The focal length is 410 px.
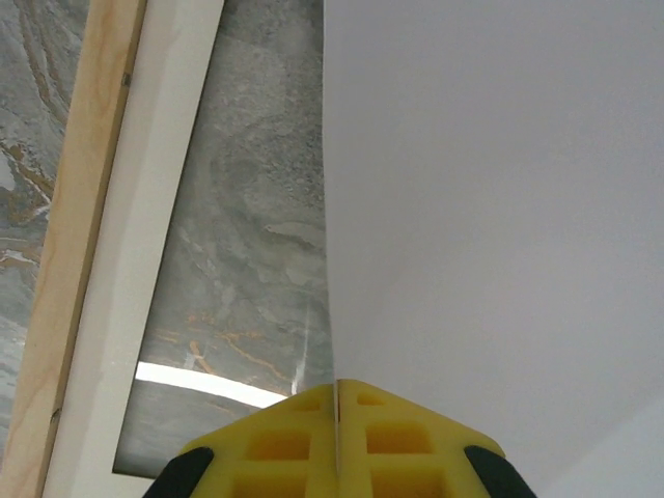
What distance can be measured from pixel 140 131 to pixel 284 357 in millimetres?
110

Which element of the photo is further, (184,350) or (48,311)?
(184,350)

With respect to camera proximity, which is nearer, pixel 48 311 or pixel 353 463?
pixel 353 463

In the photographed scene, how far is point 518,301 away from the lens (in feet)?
0.584

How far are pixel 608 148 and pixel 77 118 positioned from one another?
210 mm

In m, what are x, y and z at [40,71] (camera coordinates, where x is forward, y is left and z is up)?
(0.149, 0.109, 0.066)

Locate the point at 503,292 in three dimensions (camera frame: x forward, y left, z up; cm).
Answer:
(17.7, -7.4, -1.9)

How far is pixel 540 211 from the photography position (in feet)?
0.565

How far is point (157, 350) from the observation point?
0.573ft

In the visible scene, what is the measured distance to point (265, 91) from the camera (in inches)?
6.24

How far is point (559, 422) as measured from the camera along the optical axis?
0.191 m

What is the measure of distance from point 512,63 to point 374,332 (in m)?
0.124

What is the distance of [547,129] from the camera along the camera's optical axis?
0.547 ft

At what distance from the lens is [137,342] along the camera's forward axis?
0.562ft

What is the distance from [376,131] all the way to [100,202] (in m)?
0.109

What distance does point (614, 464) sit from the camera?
19.8 centimetres

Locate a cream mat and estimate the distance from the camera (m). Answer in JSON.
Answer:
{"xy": [136, 260], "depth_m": 0.162}

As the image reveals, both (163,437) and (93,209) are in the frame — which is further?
(163,437)
